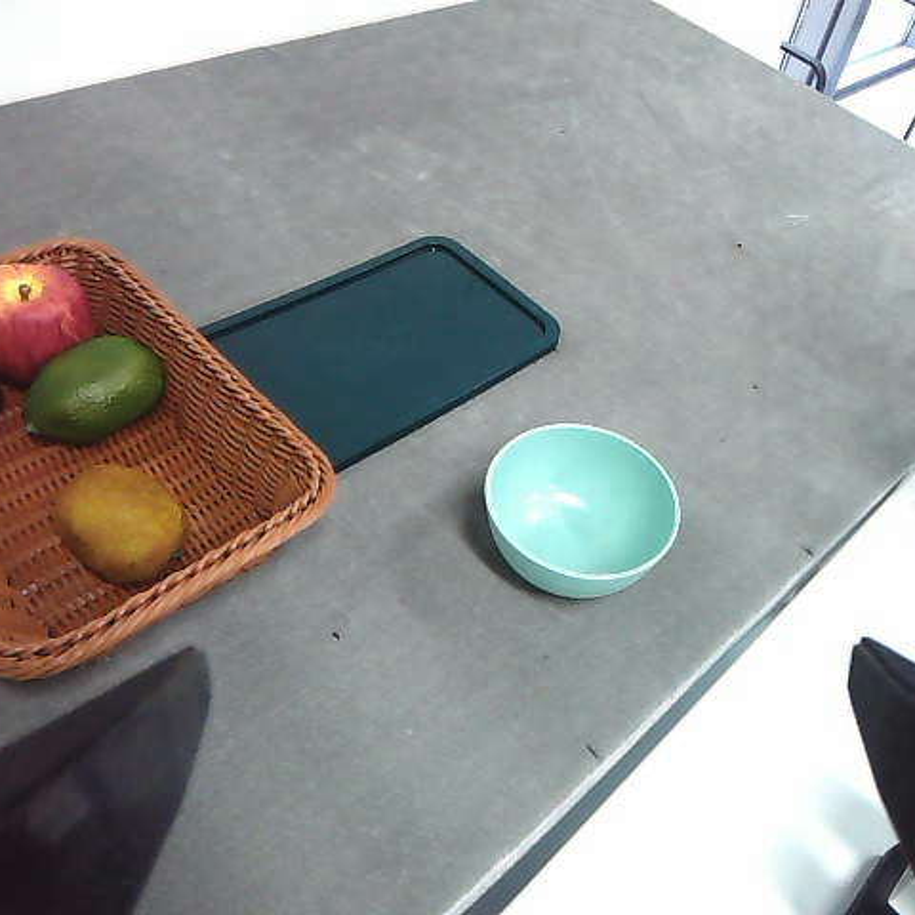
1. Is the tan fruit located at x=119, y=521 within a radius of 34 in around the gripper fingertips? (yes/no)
Yes
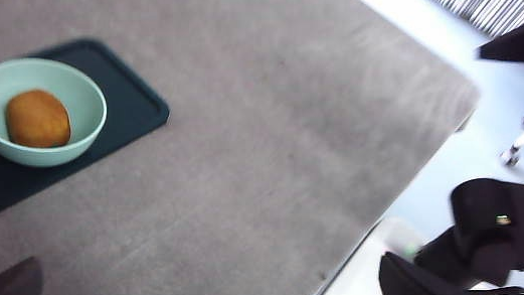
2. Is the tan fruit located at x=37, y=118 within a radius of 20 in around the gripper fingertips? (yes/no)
Yes
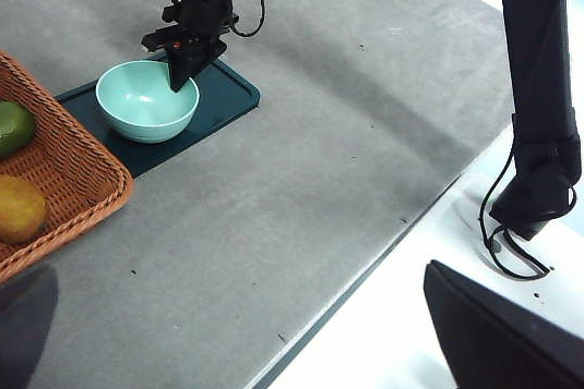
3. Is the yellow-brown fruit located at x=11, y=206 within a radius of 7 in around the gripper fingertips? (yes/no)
No
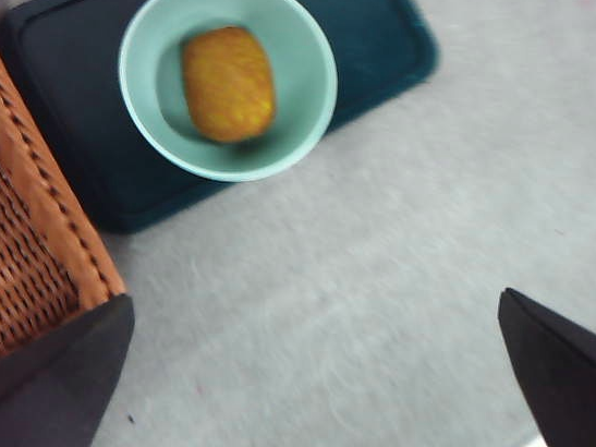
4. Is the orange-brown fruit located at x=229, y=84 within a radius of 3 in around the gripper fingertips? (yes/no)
No
